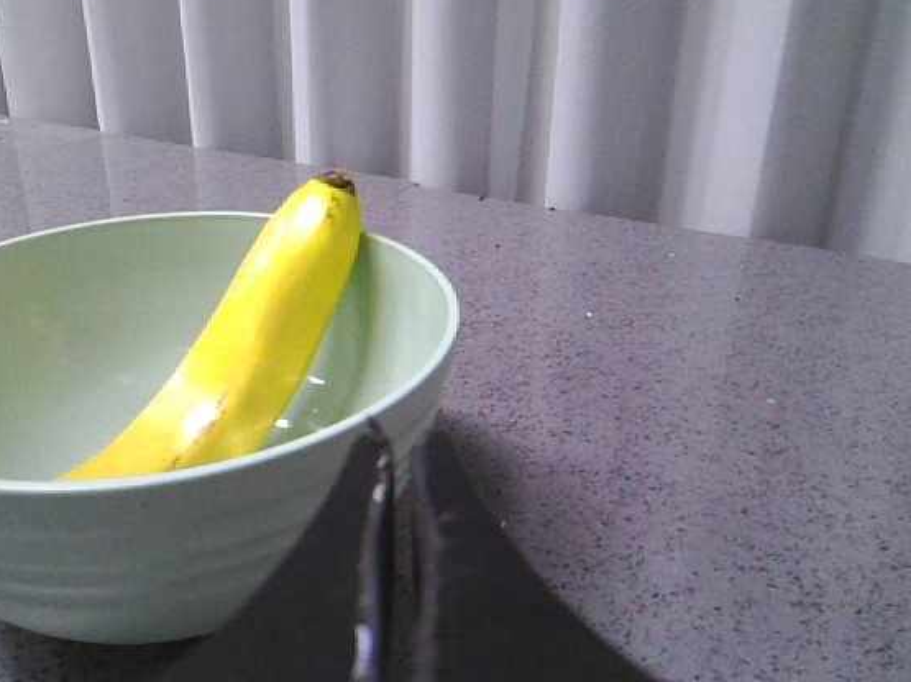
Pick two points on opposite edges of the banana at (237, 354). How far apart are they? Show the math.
Actual size: about 4.3 cm
Endpoints: (204, 328), (292, 399)
Size in the image = sqrt((292 - 204)^2 + (399 - 328)^2) = 113 px
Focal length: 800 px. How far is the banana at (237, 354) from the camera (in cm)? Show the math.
Depth = focal length * actual size / size in the image = 800 * 4.3 / 113 = 30.4 cm
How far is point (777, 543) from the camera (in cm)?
30.3
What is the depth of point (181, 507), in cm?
18.5
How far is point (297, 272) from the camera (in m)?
0.304
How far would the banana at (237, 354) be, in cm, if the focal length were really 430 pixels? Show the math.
Depth = focal length * actual size / size in the image = 430 * 4.3 / 113 = 16.4 cm
